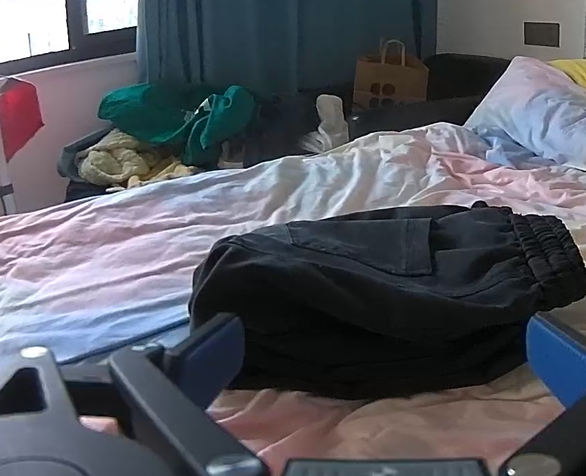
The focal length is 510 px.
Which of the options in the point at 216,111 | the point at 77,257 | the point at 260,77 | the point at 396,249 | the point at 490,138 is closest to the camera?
the point at 396,249

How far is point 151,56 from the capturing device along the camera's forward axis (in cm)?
188.9

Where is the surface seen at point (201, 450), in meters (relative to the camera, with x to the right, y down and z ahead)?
(-0.013, 0.029, 0.066)

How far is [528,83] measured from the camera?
1.101 metres

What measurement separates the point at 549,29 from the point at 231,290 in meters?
1.618

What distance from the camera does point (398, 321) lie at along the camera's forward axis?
1.256 feet

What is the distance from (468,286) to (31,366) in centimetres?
39.9

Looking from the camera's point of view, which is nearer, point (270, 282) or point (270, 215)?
point (270, 282)

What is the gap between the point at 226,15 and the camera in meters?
1.913

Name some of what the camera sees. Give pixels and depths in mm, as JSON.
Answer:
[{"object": "black trousers", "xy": [385, 282], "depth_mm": 393}]

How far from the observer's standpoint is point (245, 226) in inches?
30.45

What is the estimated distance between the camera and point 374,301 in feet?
1.266

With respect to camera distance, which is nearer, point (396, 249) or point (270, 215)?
point (396, 249)

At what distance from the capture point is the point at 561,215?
66.4cm

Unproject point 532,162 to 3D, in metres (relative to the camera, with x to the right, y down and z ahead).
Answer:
(0.446, -0.141, 0.885)

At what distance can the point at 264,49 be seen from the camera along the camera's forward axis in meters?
1.991

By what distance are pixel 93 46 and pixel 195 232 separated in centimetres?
162.7

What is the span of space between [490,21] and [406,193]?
4.515 ft
